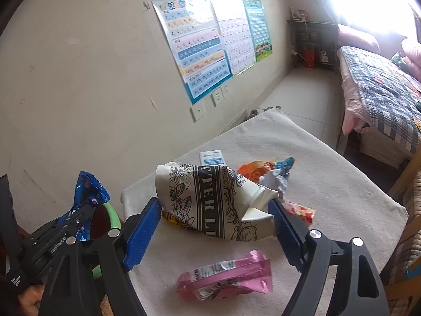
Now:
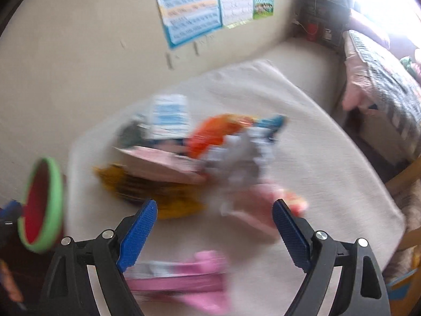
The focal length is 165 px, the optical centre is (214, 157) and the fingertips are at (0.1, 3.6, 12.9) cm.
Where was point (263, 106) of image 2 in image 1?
[279, 150]
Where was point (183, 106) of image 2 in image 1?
[221, 159]
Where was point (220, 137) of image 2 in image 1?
[252, 178]
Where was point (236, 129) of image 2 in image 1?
[263, 172]
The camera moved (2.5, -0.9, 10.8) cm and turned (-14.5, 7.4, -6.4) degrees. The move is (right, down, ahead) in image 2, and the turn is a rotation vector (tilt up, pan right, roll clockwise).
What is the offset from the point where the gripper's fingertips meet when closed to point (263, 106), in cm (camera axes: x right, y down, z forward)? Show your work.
In image 1: (279, 150)
Lens distortion: small
Without the rotation = (279, 150) rotated by (14.5, -7.4, 6.4) degrees = (260, 114)
Shift in y = 114 - 106 = 8 px, too small to triangulate
Depth ≈ 28.8 cm
Right of the camera ≈ 9.3 cm
Down from the camera ≈ -9.5 cm
Offset = (right, down, depth) - fingertips = (9.3, -9.5, 28.8) - (0.1, 3.6, 12.9) = (9.2, -13.1, 15.9) cm
Between the fingers? no
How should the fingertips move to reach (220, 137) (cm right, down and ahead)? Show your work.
In image 1: (252, 178)
Lens distortion: too large to triangulate
Depth ≈ 21.4 cm
Right of the camera = (x - centre x) · depth / focal length = (220 - 214) · 21.4 / 165 = 0.8 cm
Down from the camera = (y - centre y) · depth / focal length = (137 - 157) · 21.4 / 165 = -2.6 cm
Offset = (right, down, depth) - fingertips = (0.8, -2.6, 21.4) - (0.1, 3.6, 12.9) = (0.7, -6.2, 8.5) cm
Between the fingers? no
